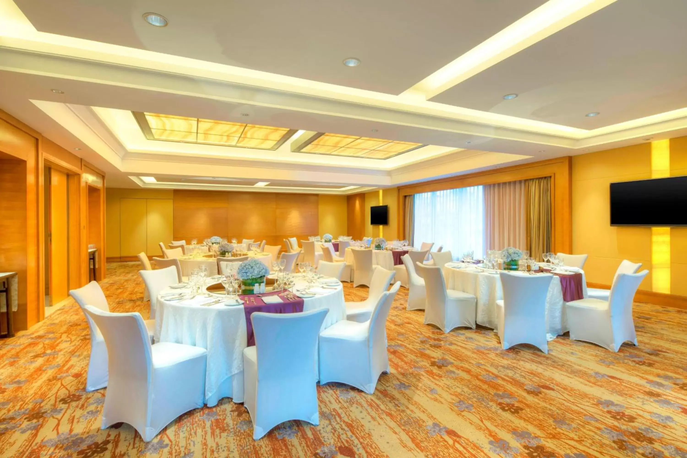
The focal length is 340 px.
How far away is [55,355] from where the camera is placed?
3.83m

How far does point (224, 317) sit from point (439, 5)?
290 cm

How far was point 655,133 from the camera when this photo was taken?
5418 mm

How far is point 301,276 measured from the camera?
4.15 meters

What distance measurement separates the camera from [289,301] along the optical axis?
299 cm

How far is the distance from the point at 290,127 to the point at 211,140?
138 inches

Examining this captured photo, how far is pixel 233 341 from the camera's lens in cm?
284

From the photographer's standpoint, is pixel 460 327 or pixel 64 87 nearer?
pixel 64 87

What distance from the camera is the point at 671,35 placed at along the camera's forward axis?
2.80 metres

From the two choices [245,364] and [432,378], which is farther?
[432,378]

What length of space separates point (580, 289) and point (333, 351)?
347cm

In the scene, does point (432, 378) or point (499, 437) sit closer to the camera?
point (499, 437)

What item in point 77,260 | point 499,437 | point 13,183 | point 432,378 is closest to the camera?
point 499,437

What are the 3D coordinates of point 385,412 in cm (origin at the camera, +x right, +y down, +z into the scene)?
(33, 145, 271)

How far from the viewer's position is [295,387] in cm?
243

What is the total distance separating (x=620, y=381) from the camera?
3186mm

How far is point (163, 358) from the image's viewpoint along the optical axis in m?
2.53

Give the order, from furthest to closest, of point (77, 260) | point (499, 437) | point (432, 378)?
point (77, 260), point (432, 378), point (499, 437)

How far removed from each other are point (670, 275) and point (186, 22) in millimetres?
7849

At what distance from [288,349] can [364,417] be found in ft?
2.93

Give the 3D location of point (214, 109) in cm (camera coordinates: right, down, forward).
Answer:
(-155, -143, 412)

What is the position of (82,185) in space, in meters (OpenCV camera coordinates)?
(-5.43, -0.90, 7.14)

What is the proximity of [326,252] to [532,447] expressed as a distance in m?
6.89
